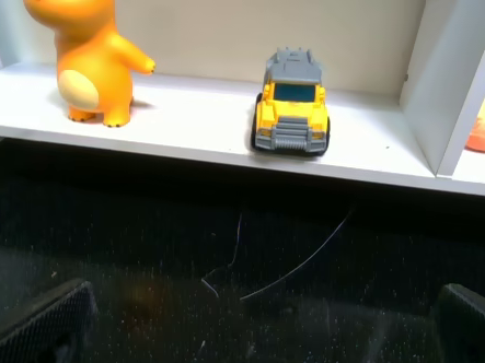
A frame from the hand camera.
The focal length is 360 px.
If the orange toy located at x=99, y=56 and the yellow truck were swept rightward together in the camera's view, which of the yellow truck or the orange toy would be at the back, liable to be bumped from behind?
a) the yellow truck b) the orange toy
b
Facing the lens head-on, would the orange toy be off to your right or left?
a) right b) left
a
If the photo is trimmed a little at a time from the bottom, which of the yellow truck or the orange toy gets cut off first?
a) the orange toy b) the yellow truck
b
